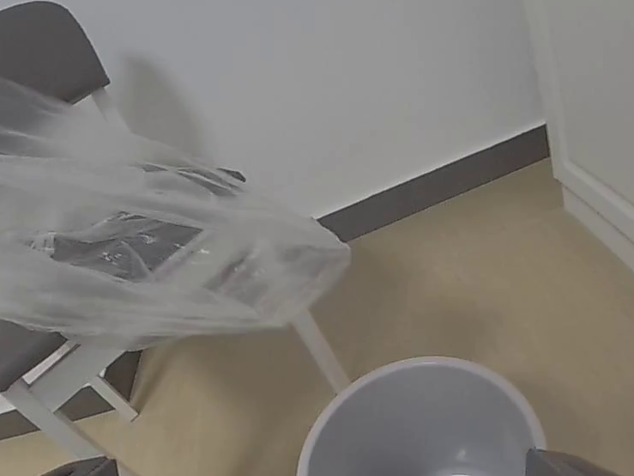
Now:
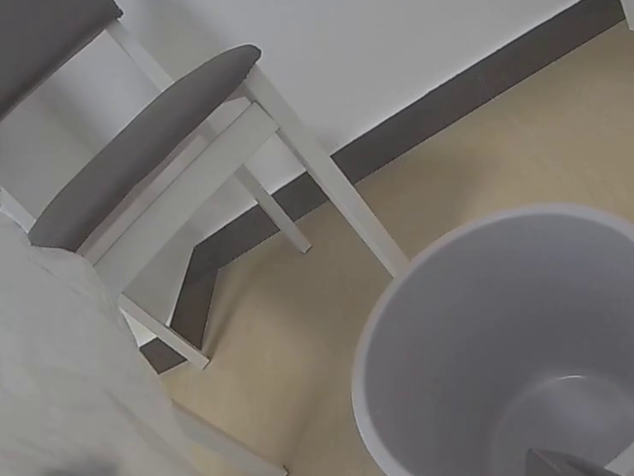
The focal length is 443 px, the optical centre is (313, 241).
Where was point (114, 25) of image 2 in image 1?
[99, 91]
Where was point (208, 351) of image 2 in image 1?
[136, 405]
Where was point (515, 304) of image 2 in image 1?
[424, 421]
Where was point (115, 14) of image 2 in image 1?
[102, 82]
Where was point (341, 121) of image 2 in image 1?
[288, 209]
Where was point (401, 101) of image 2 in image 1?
[345, 200]
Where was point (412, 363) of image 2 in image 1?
[340, 464]
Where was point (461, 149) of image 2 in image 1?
[392, 253]
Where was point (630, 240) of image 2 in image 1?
[514, 401]
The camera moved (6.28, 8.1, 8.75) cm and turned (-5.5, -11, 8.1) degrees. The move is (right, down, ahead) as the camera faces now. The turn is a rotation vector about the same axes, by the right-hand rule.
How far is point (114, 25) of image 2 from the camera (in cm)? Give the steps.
Same point in image 1: (99, 91)
Lens distortion: too large to triangulate
Estimated depth ≈ 68.1 cm
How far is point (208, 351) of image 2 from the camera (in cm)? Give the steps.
Same point in image 1: (136, 405)
Lens distortion: too large to triangulate
Estimated depth ≈ 92.9 cm
